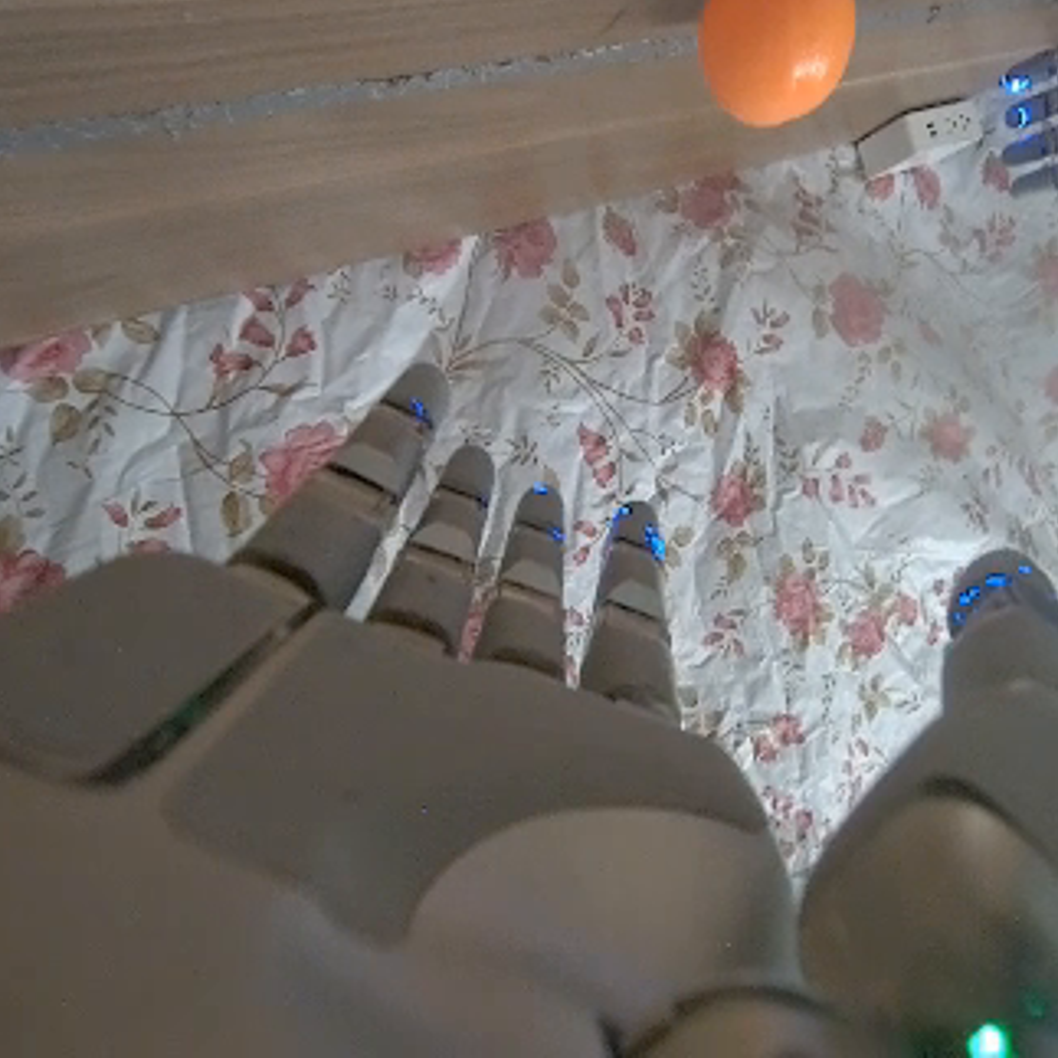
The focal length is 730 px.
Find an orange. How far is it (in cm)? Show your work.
Position in the image: (777, 11)
Endpoints: (699, 32), (853, 32)
Size in pixels = 853 - 699 = 154 px
Real size ≈ 7.2 cm
Distance = focal length · real size / size in pixels = 730 · 7.2 / 154 = 34.1 cm
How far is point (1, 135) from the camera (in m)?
0.27
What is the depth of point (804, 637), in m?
0.72
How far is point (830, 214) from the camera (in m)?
0.82
